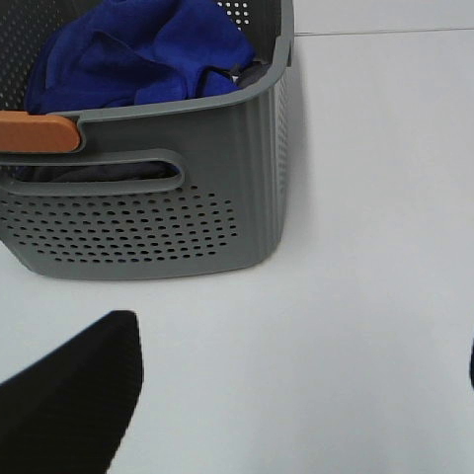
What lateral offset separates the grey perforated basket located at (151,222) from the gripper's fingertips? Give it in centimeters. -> Left by 10.9 centimeters
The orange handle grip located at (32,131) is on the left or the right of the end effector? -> Left
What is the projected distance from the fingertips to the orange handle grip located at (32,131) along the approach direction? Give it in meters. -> 0.172 meters
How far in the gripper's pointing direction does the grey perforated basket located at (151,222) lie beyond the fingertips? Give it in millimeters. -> 230 millimeters
